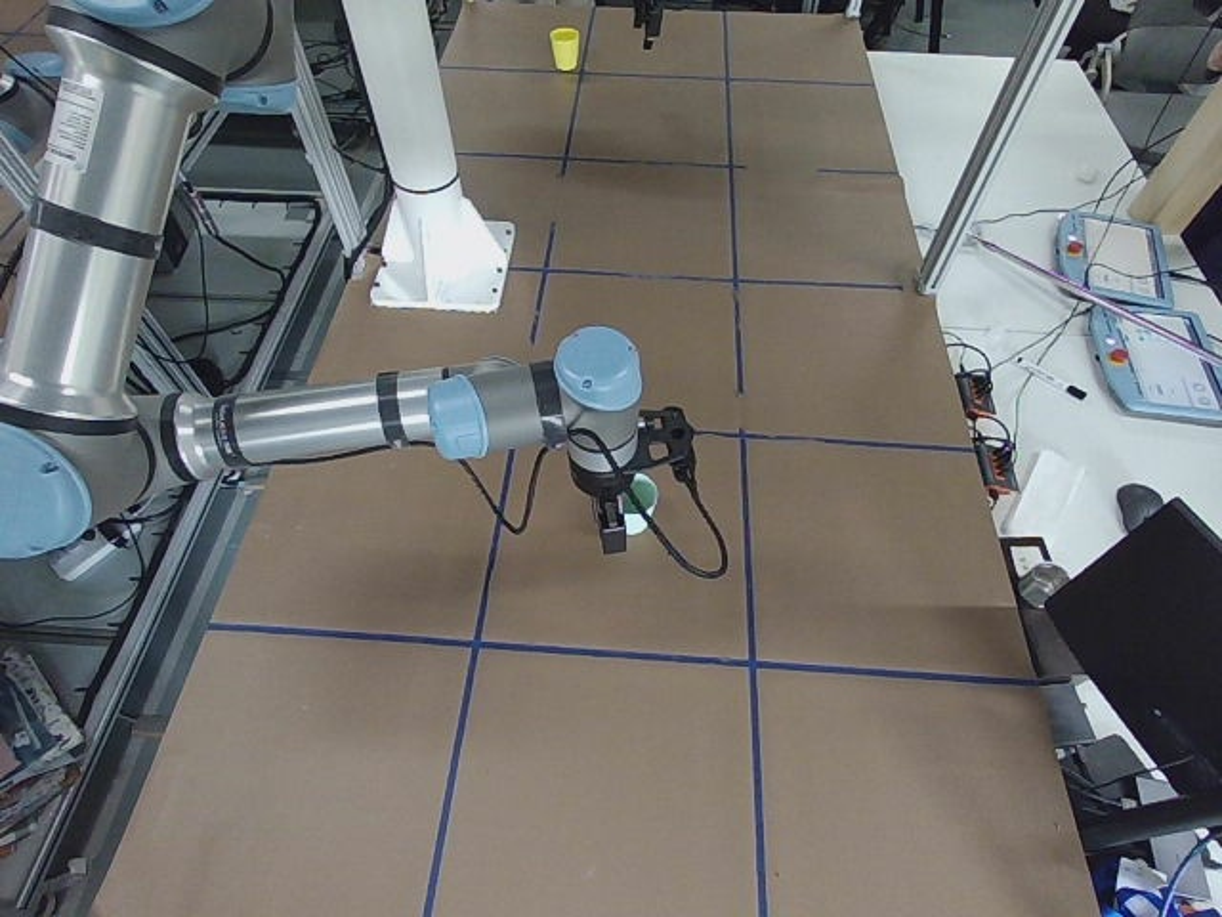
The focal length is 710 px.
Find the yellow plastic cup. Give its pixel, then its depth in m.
(564, 39), 1.894 m
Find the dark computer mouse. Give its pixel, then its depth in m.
(1135, 501), 1.250 m
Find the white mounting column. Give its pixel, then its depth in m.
(434, 249), 1.359 m
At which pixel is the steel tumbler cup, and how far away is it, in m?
(1039, 583), 1.084 m
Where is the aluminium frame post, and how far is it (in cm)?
(1003, 142), 115.2 cm
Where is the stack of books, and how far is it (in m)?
(41, 746), 1.513 m
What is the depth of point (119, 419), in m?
0.592
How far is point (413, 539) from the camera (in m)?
1.118
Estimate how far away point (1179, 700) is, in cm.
82.2
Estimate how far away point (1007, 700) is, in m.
0.975
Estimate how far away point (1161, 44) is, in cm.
260.9
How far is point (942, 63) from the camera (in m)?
2.182
